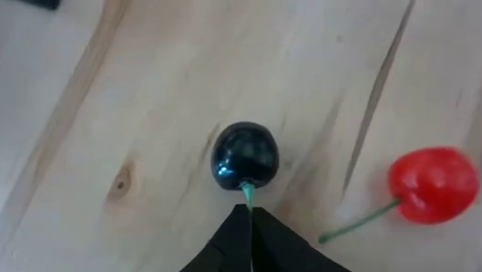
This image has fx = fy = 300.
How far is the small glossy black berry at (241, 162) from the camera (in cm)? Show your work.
Actual size ≈ 2.5 cm
Endpoints: (225, 189), (264, 127)
Size in the image = √((264 − 225)² + (189 − 127)²) = 73 px
Depth = focal length × actual size ÷ size in the image = 300 × 2.5 ÷ 73 = 10.3 cm
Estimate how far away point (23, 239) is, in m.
0.12
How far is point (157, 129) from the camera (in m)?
0.13
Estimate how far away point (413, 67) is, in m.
0.12
